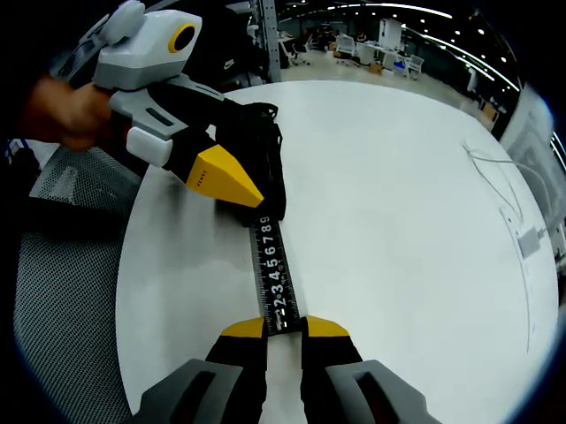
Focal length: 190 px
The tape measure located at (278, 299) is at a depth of 0.11 metres.
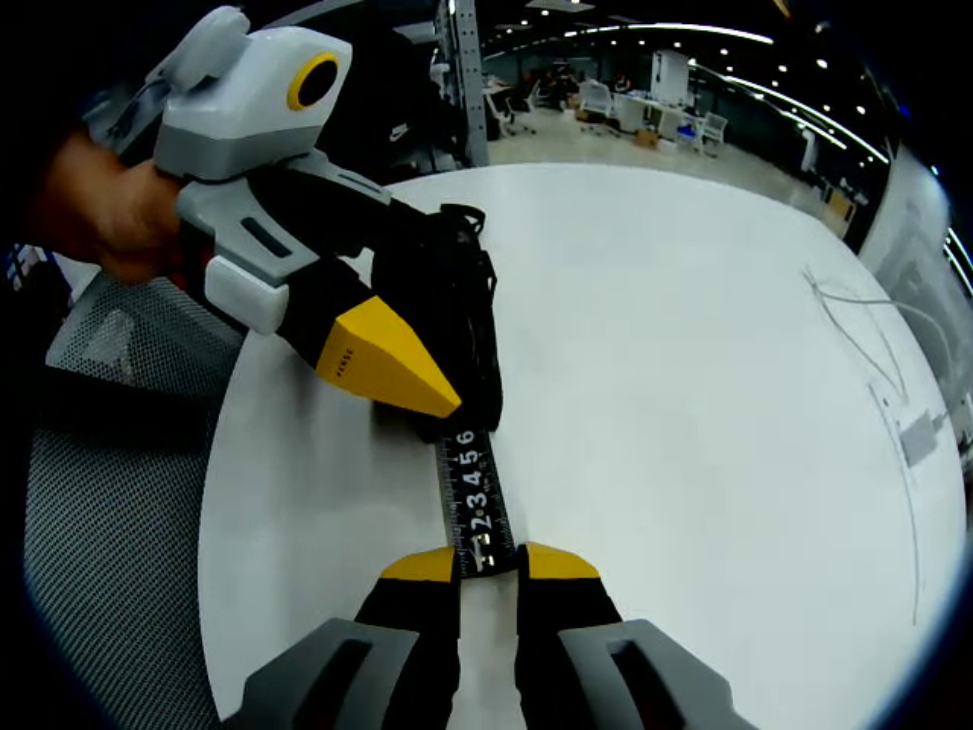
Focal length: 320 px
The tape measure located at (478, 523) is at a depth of 0.12 metres.
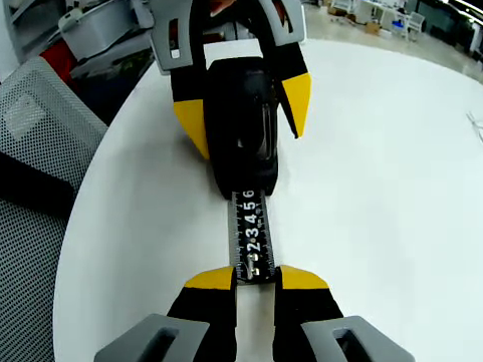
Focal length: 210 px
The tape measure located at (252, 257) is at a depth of 0.12 metres.
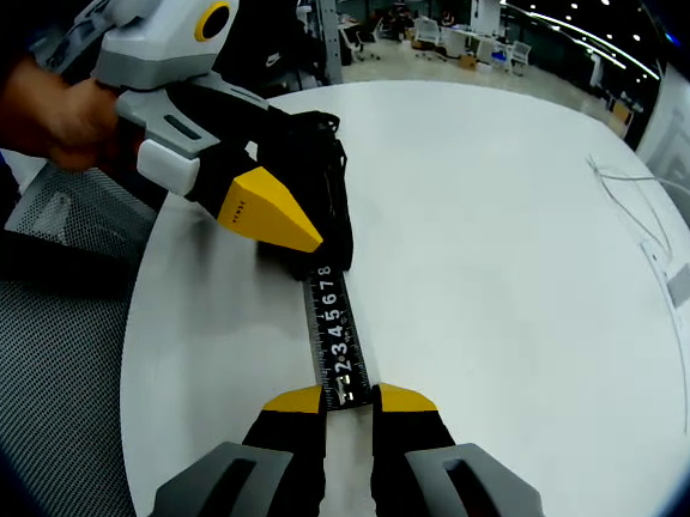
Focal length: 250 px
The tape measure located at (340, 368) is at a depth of 0.11 metres.
